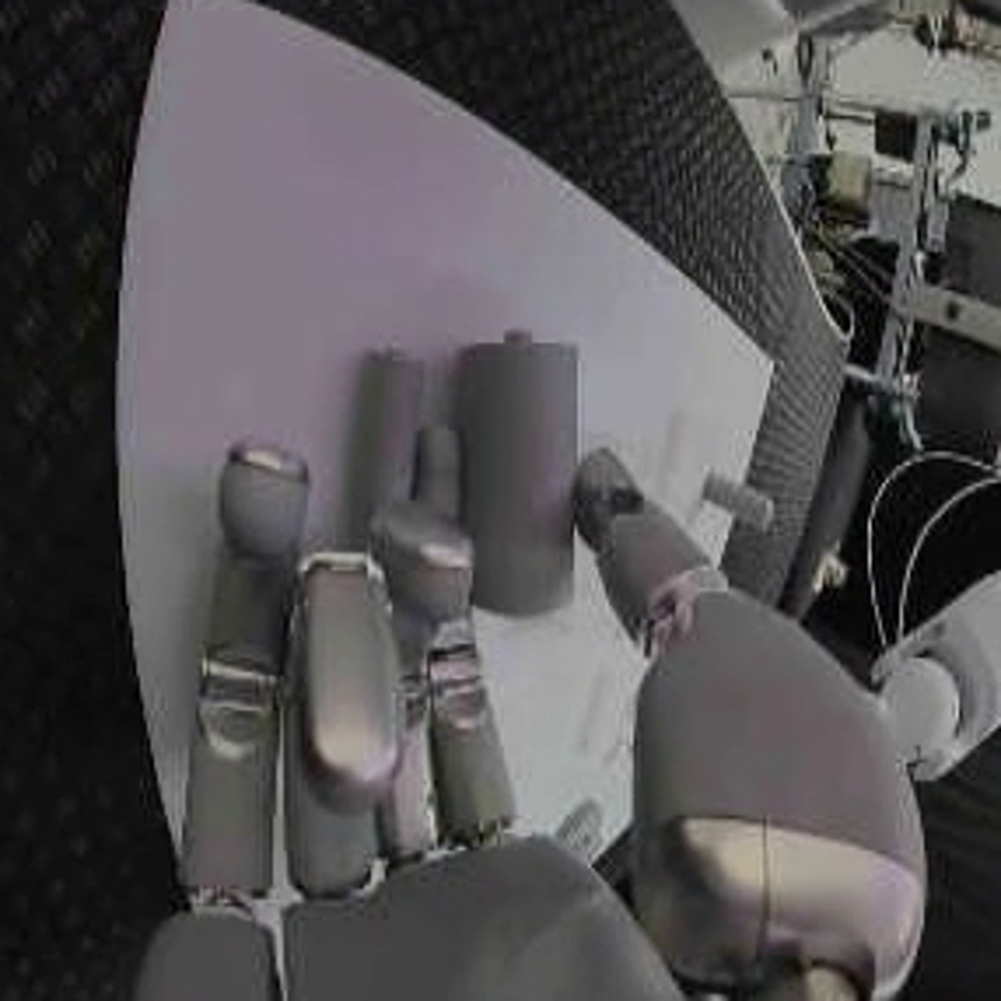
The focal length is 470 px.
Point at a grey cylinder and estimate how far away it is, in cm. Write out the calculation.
Location: (516, 397)
Edge pixels: (463, 474), (572, 474)
Size in pixels = 572 - 463 = 109 px
Real size ~ 3.0 cm
Depth = focal length * real size / size in pixels = 470 * 3.0 / 109 = 12.9 cm
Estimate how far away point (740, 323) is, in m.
0.267
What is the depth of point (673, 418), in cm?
22.9
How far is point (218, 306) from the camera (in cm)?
8.2
